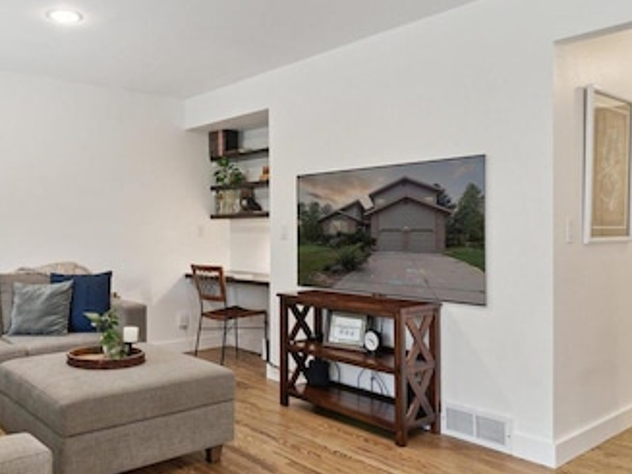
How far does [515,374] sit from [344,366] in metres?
1.17

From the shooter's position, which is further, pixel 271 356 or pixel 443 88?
pixel 271 356

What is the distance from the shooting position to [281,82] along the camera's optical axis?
4.44 meters

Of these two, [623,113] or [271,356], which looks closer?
[623,113]

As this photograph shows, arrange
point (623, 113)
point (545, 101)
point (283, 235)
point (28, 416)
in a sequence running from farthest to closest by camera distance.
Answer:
1. point (283, 235)
2. point (623, 113)
3. point (545, 101)
4. point (28, 416)

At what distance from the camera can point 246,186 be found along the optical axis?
5.30 metres

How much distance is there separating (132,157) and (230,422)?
9.77ft

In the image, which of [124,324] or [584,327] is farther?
[124,324]

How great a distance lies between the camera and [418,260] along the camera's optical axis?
11.7 feet

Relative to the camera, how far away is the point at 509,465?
9.94 feet

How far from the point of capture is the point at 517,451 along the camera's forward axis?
3.15m

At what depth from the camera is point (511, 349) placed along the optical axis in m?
3.20

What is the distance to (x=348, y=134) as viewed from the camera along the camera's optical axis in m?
3.96

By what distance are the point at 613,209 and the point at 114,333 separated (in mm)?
2766

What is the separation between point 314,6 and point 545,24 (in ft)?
3.76

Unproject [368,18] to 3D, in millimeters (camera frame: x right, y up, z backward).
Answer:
(269, 1249, -3515)

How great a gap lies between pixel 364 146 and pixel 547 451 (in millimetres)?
2001

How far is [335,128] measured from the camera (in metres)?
4.05

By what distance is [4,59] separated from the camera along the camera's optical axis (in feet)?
12.8

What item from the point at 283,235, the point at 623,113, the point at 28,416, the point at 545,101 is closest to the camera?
the point at 28,416

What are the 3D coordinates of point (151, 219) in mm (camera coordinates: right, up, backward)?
(-1502, 157, -5133)

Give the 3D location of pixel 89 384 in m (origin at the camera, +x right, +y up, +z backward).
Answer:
(-1.01, -0.65, -2.44)

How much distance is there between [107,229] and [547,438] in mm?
3548
